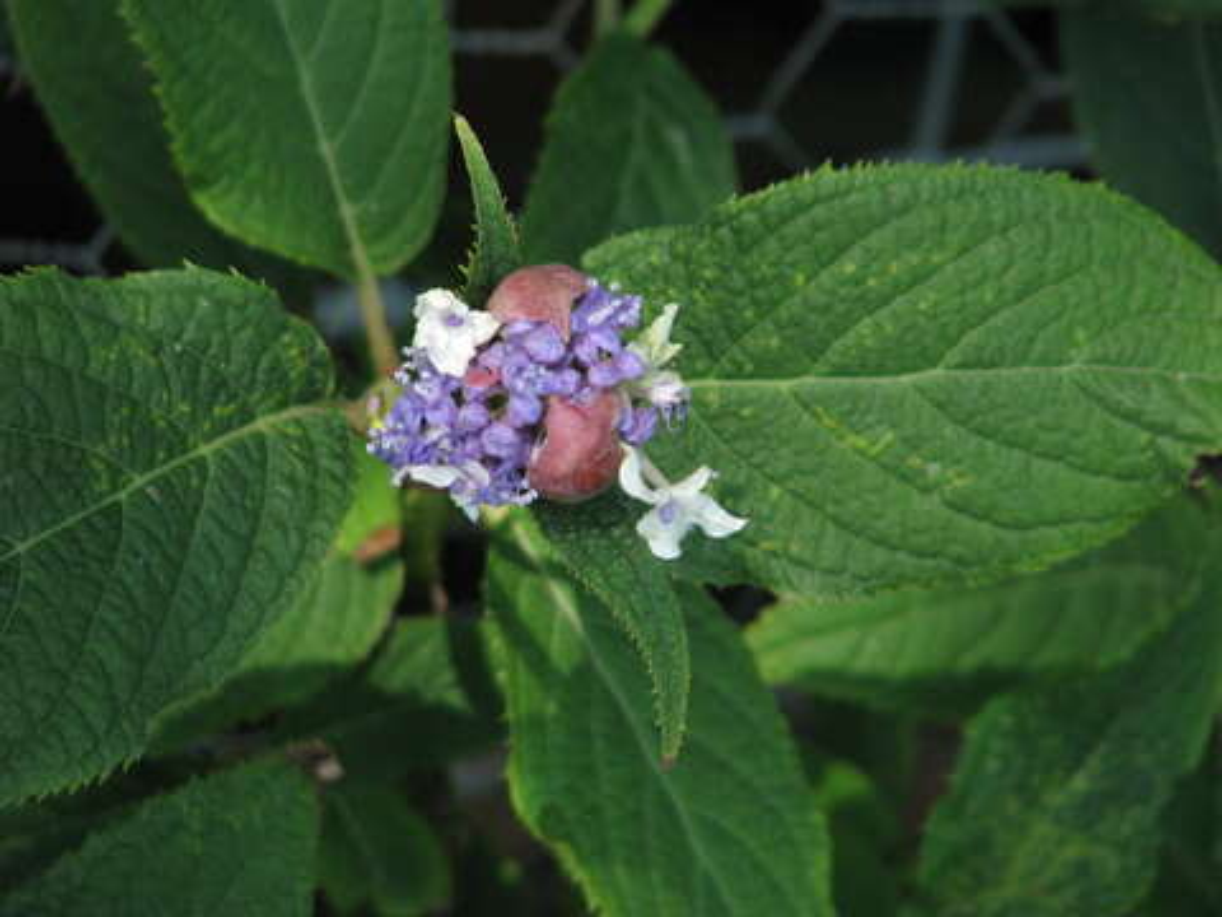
> Which of the white flower located at (673, 505) and the stem located at (375, 322) is at the front, depth-wise?
white flower
> is the spot at (810, 390) behind the flower cluster located at (543, 403) depth-wise
yes
> I'm trying to figure out how much farther back the spot at (484, 39) is than the reddish brown bud located at (579, 449). Any idea, in m? Just the number.
0.342
> Find the distance between the spot at (518, 296) and the camera. I need it in m. Just the number.
0.425
> Tell me if the spot at (1073, 421) is beyond 0.3 m from the camera.
yes
> Estimate the true distance between the spot at (810, 390) and the white flower located at (673, 505). I need it in m. Just the number.
0.069
